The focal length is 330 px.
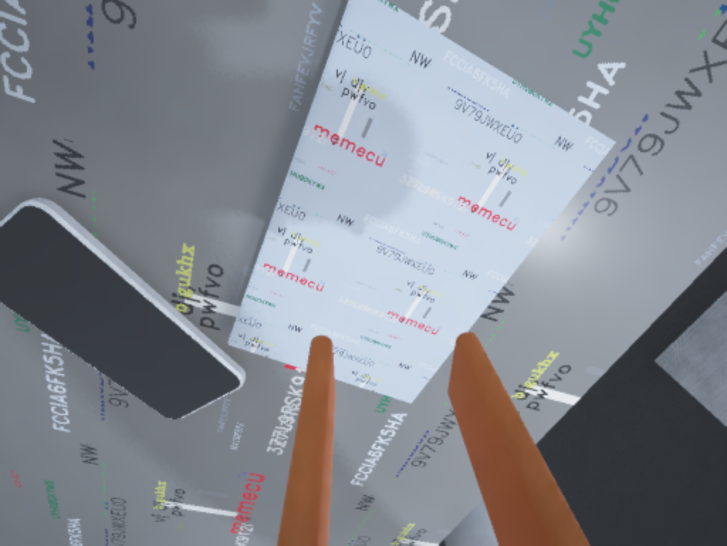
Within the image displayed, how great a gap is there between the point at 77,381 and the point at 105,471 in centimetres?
10.9

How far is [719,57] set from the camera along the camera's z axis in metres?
0.144

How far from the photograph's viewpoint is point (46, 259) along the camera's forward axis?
17.7cm

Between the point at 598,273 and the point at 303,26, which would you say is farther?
the point at 598,273

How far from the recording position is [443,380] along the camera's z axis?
23.8 centimetres

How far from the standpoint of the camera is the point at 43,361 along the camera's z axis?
223 mm

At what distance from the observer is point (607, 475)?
175.2 centimetres

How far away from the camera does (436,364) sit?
0.704 feet

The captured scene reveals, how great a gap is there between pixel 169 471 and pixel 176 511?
0.066 m

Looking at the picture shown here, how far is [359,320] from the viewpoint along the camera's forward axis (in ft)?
0.644

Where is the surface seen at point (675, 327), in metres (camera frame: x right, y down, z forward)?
(1.200, 0.210, 1.271)

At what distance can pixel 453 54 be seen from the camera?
13.3 centimetres

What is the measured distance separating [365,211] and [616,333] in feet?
0.622

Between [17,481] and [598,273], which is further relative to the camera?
[17,481]

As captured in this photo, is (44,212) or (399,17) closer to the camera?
(399,17)

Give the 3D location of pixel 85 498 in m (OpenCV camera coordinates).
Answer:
(-0.256, 0.207, 0.304)

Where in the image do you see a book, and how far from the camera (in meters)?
(406, 204), 0.162 meters

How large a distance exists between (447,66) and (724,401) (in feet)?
5.280

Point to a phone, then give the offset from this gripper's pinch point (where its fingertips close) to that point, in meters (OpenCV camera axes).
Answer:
(107, 313), offset (-0.159, -0.001, 0.107)
